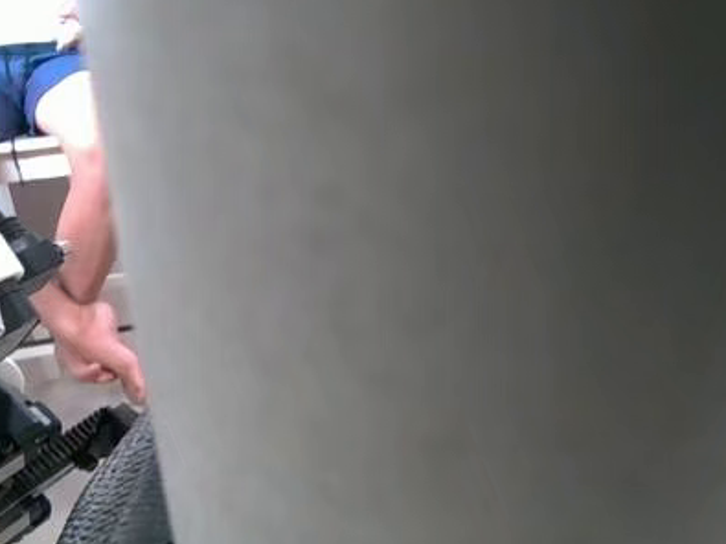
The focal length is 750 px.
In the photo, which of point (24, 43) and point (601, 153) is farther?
point (24, 43)

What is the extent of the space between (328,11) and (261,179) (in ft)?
0.036

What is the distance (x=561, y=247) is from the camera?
44 mm

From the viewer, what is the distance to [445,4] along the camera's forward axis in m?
0.040

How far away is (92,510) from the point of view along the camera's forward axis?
0.069 metres

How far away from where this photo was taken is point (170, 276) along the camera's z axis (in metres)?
0.053

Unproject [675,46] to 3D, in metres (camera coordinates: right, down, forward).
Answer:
(0.017, -0.012, 0.040)

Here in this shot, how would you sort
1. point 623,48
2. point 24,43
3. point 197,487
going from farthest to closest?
point 24,43, point 197,487, point 623,48

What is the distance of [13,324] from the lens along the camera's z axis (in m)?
0.191

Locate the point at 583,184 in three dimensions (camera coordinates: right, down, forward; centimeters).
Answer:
(1.3, -0.5, 4.3)

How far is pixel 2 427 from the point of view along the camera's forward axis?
0.694ft

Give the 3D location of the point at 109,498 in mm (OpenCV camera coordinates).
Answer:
(-24, 21, 69)

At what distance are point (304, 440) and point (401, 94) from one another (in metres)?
0.025

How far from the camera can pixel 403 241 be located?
0.045 meters

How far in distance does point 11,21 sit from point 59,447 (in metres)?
1.050

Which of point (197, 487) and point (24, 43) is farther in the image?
point (24, 43)

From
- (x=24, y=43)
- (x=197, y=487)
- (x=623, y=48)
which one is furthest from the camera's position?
(x=24, y=43)

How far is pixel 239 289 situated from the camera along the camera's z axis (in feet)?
0.163

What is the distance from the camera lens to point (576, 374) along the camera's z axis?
0.156 ft

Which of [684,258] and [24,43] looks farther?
[24,43]

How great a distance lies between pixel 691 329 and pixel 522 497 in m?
0.016
